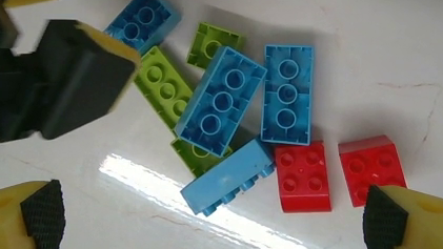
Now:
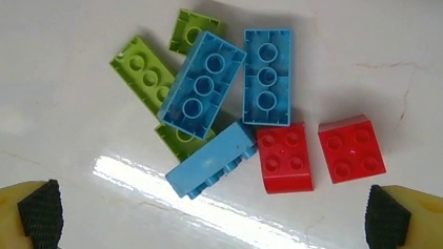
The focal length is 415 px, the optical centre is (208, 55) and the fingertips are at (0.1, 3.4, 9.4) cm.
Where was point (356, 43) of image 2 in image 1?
[379, 62]
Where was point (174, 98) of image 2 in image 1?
[192, 113]
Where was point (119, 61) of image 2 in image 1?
[136, 71]
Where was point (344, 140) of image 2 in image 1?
[367, 163]
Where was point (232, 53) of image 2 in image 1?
[251, 68]
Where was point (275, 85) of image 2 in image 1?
[295, 103]
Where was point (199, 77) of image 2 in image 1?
[218, 92]
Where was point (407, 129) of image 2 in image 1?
[430, 152]
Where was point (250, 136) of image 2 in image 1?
[269, 154]
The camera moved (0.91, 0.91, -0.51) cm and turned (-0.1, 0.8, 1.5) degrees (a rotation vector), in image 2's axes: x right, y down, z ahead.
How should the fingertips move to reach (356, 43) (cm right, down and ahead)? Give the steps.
Match in image 1: (379, 62)
Lens distortion: small
Corrected for the turn = (379, 62) rotated by (0.1, -0.8, -1.5) degrees = (372, 57)
Parallax in x = 372 - 356 = 16 px
Pixels from centre = 372 - 208 = 164 px
Depth = (focal length × move right - pixels from centre × move ahead) / parallax = (415 × 0.91 - 164 × (-0.51)) / 16 = (377.65 - (-83.64)) / 16 = 461.29 / 16 = 28.8 cm
Right of the camera = (x - centre x) × depth / focal length = (356 - 208) × 28.8 / 415 = 10.3 cm
Down from the camera = (y - centre y) × depth / focal length = (43 - 55) × 28.8 / 415 = -0.8 cm
Offset = (right, down, depth) - fingertips = (10.3, -0.8, 28.8) - (0.1, 3.4, 9.4) = (10.2, -4.2, 19.4) cm
If I closed now, would that point be between the fingertips? no
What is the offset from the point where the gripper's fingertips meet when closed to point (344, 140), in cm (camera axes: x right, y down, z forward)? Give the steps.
Match in image 1: (367, 163)
Lens distortion: small
Corrected for the turn = (367, 163) rotated by (0.1, -0.8, -1.5) degrees = (363, 158)
Parallax in x = 363 - 344 = 19 px
Pixels from centre = 363 - 208 = 155 px
Depth = (focal length × move right - pixels from centre × move ahead) / parallax = (415 × 0.91 - 155 × (-0.51)) / 19 = (377.65 - (-79.05)) / 19 = 456.7 / 19 = 24.0 cm
Right of the camera = (x - centre x) × depth / focal length = (344 - 208) × 24.0 / 415 = 7.9 cm
Down from the camera = (y - centre y) × depth / focal length = (140 - 55) × 24.0 / 415 = 4.9 cm
Offset = (right, down, depth) - fingertips = (7.9, 4.9, 24.0) - (0.1, 3.4, 9.4) = (7.8, 1.5, 14.6) cm
If I closed now, would that point be between the fingertips? no
